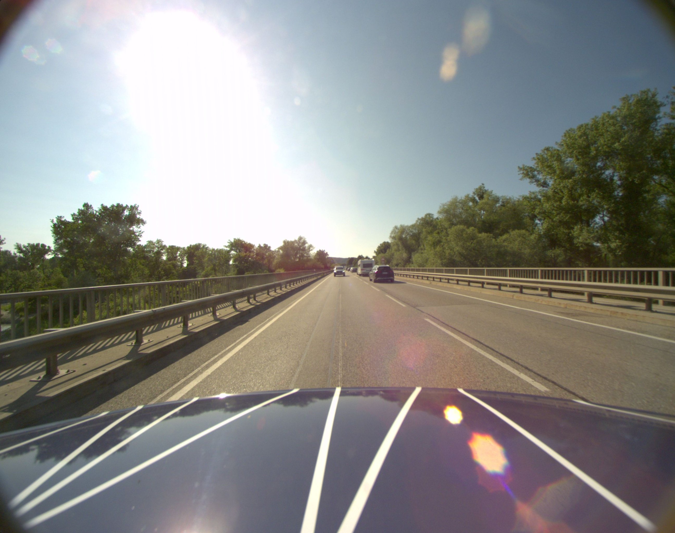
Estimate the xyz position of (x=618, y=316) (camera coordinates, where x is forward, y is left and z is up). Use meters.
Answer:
(6.24, -7.37, -1.24)

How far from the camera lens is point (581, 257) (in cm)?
4541

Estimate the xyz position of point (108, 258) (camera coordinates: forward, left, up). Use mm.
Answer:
(68189, 66299, 3157)

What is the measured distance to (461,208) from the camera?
3898 cm

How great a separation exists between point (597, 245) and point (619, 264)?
14.8ft

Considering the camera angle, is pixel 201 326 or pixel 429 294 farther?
pixel 429 294

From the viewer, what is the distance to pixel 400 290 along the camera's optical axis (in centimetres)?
1618

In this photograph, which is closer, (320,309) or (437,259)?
(320,309)

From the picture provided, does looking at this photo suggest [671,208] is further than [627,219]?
Yes

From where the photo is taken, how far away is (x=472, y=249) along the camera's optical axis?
2343 cm

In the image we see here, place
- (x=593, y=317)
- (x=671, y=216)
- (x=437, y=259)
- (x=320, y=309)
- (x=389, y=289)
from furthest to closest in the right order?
1. (x=671, y=216)
2. (x=437, y=259)
3. (x=389, y=289)
4. (x=320, y=309)
5. (x=593, y=317)

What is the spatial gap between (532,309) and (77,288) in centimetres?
7137

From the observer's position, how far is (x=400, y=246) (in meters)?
68.2

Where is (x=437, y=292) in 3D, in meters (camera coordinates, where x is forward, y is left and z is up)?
(14.10, -5.87, -1.40)

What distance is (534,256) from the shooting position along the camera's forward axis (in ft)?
74.4

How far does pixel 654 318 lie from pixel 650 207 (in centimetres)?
6026

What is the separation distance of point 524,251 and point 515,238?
5.33 ft

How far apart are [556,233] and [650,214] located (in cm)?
1375

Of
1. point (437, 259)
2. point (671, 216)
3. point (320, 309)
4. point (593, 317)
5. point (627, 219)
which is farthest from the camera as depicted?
point (671, 216)

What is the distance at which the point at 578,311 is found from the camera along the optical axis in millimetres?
7083

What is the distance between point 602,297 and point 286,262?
76866mm

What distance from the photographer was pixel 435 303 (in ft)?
34.4

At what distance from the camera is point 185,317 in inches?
210
